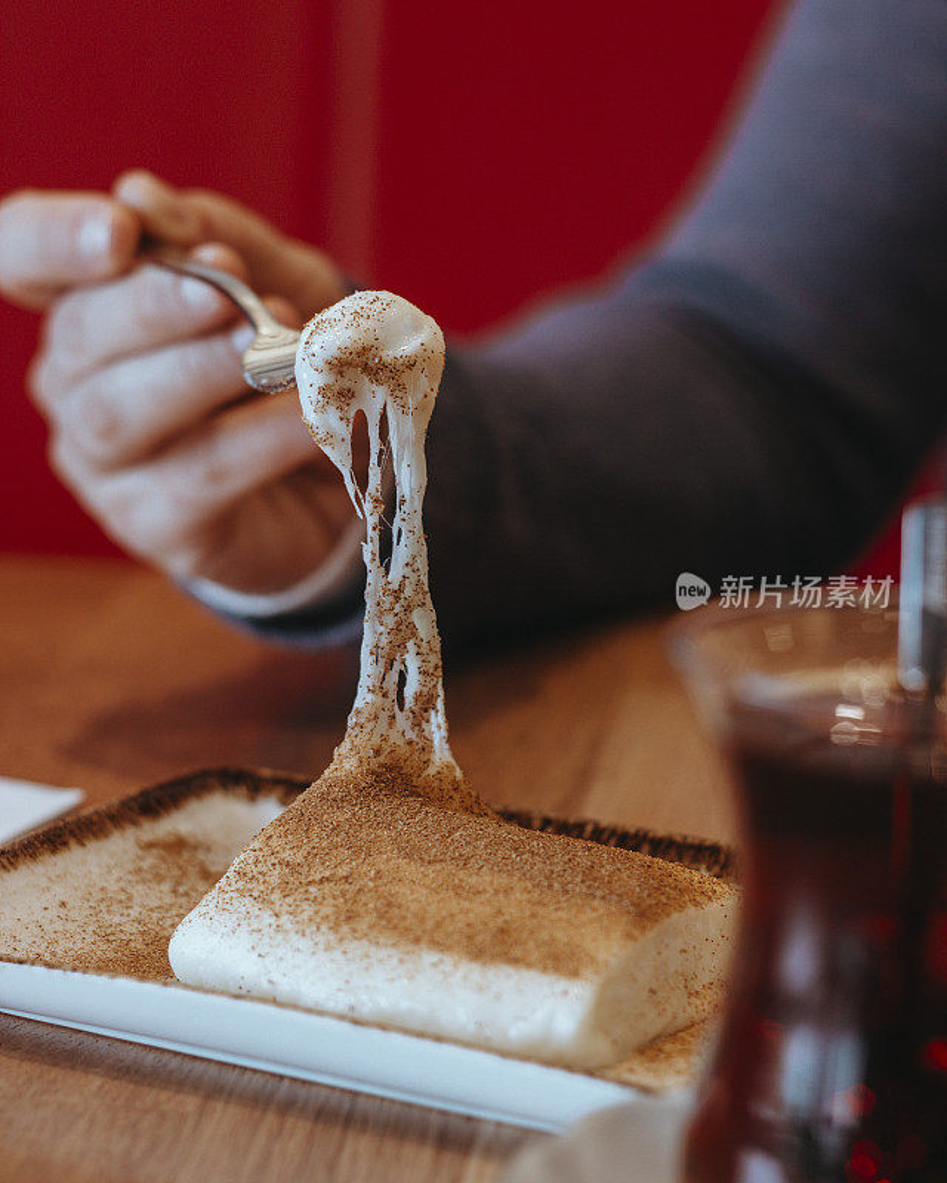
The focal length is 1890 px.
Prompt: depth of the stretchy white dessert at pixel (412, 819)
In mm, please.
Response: In this image, the depth of the stretchy white dessert at pixel (412, 819) is roughly 369 mm.

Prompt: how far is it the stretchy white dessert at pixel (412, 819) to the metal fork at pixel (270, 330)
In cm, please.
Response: As the crow flies, the stretchy white dessert at pixel (412, 819) to the metal fork at pixel (270, 330) is 13.5 cm.

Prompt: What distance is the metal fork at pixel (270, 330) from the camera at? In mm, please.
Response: The z-distance from the camera to the metal fork at pixel (270, 330) is 445 mm.

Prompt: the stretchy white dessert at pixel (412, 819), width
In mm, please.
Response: The stretchy white dessert at pixel (412, 819) measures 102 mm across.

